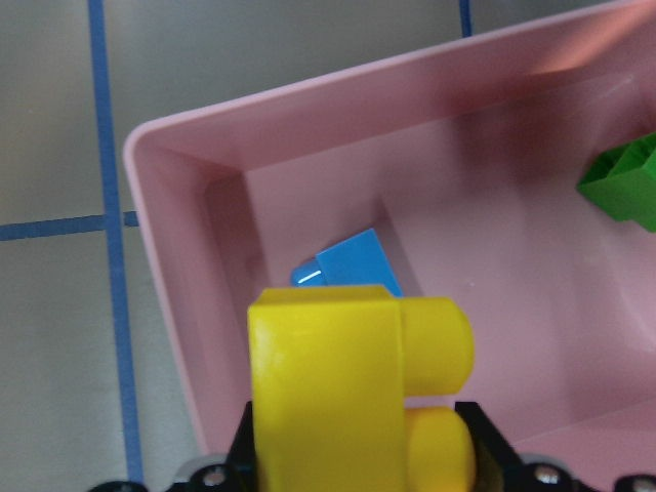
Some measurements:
<question>Give me the depth of point (122, 351). Round it.</question>
<answer>31 cm</answer>
<question>Check: point (273, 243) nearer than 70 cm to camera?</question>
<answer>yes</answer>
<question>how far away is point (296, 271) from the camera in this shot
Round it.</question>
<answer>28 cm</answer>
<question>Find the distance between point (544, 346) and the camera. Round it.</question>
<answer>31 cm</answer>
<question>Can you tell me which is farther away, point (237, 441) or point (48, 261)?</question>
<answer>point (48, 261)</answer>
<question>Tell me the distance between the camera and point (392, 349). Round it.</question>
<answer>12 cm</answer>
